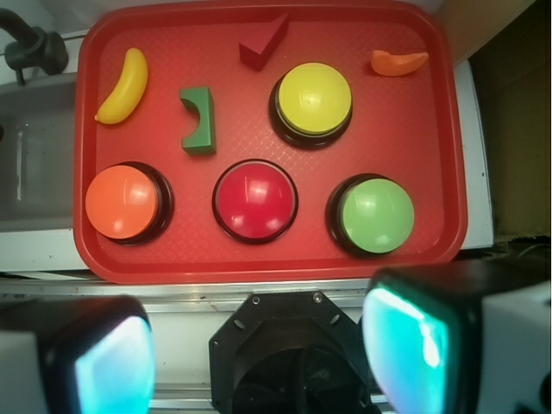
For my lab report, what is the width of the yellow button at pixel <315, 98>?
Measured across, the yellow button at pixel <315, 98> comes to 7.7 cm.
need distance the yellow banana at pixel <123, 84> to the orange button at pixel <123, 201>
The direct distance between the yellow banana and the orange button at pixel <123, 201> works out to 12.9 cm.
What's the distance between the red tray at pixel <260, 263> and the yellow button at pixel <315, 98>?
The red tray and the yellow button at pixel <315, 98> sit about 17.9 cm from each other.
